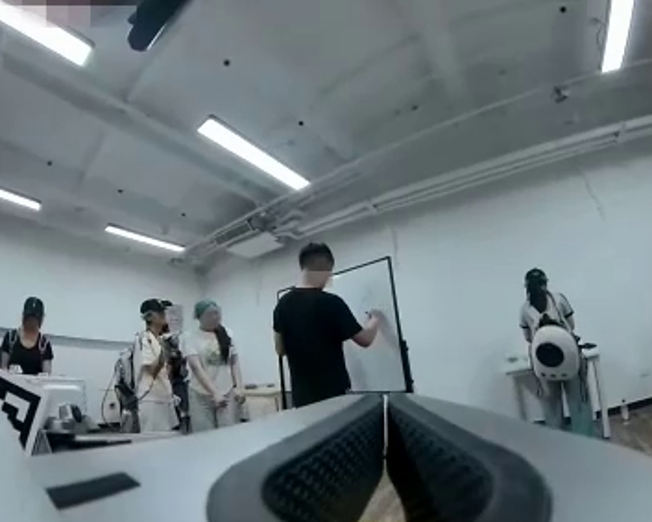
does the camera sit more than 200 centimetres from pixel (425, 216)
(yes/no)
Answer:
yes
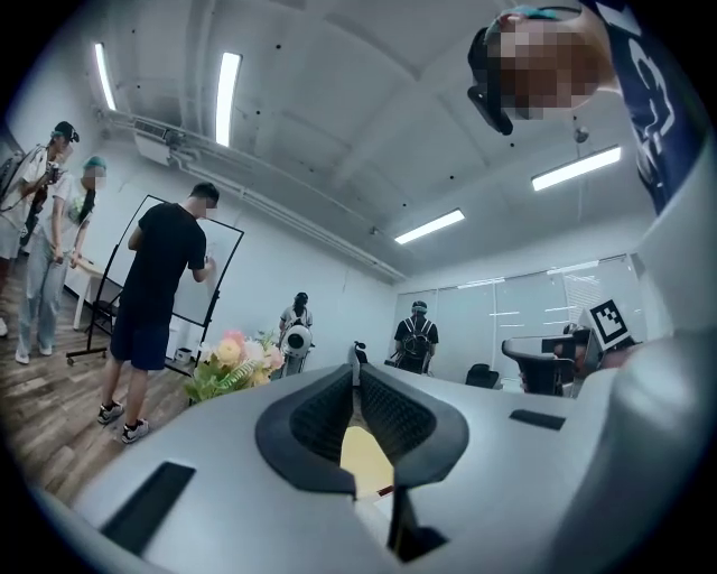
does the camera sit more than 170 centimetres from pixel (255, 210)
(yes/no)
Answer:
yes
